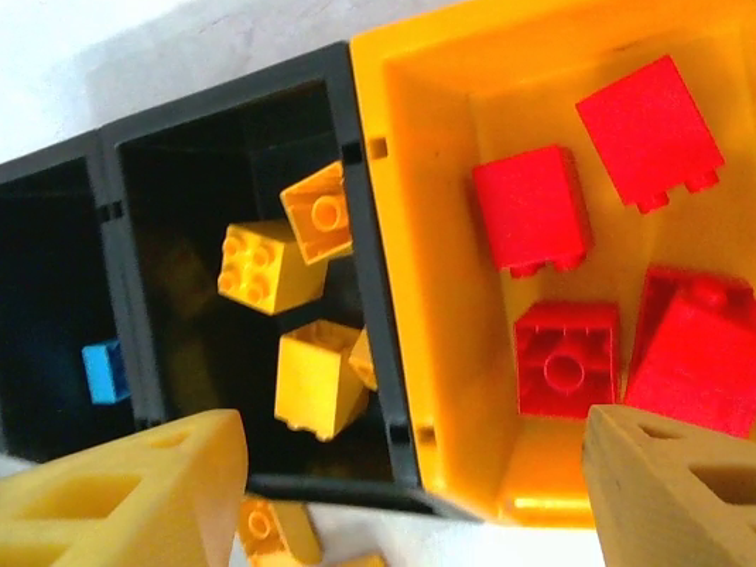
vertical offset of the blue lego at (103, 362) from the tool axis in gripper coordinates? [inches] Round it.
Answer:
It's 5 in down.
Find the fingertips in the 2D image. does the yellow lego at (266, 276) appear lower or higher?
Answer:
In the 2D image, the yellow lego at (266, 276) appears higher than the fingertips.
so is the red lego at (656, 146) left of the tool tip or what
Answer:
no
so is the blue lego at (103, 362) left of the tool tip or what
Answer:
yes
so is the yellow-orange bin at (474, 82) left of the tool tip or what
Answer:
no
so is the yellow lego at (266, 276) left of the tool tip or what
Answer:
yes
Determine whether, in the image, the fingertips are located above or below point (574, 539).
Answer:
The fingertips appear above point (574, 539) in the image.
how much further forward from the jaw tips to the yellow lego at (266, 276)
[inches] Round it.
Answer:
Roughly 5 in.
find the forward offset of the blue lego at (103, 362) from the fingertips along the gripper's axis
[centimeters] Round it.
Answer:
Close to 17 cm.
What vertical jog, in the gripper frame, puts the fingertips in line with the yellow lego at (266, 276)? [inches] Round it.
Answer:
It's 2 in down.
